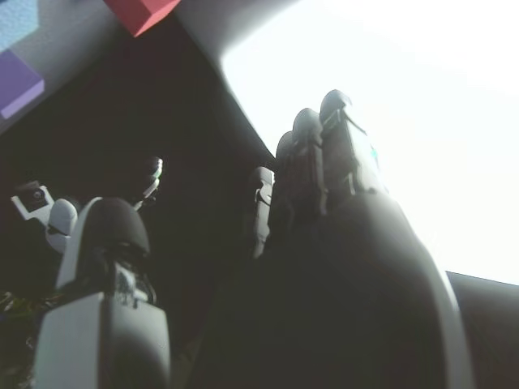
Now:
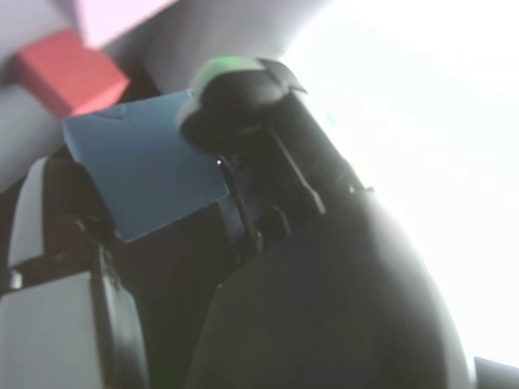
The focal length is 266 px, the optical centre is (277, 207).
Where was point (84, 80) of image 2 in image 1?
out of view
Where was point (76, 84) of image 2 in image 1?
out of view
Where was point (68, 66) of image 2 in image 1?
out of view
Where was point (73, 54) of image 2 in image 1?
out of view
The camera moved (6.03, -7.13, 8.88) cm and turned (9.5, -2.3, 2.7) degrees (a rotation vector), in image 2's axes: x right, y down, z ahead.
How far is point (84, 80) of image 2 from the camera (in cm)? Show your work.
Match in image 1: out of view, so can't triangulate
Depth by eye ≈ 27.1 cm
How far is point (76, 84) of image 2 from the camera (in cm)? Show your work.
Match in image 1: out of view, so can't triangulate
Depth by eye ≈ 26.5 cm
